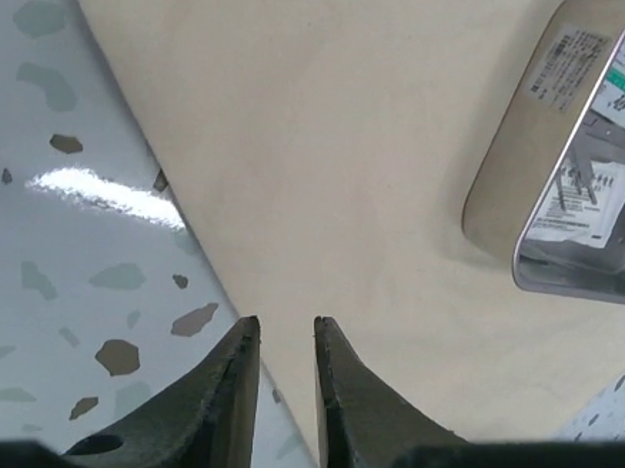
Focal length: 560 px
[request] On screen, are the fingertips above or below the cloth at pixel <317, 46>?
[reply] Below
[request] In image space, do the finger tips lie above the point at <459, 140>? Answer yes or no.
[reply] No
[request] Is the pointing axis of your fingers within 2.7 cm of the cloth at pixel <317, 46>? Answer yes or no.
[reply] Yes
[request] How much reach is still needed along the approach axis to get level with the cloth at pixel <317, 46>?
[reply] 12.0 cm
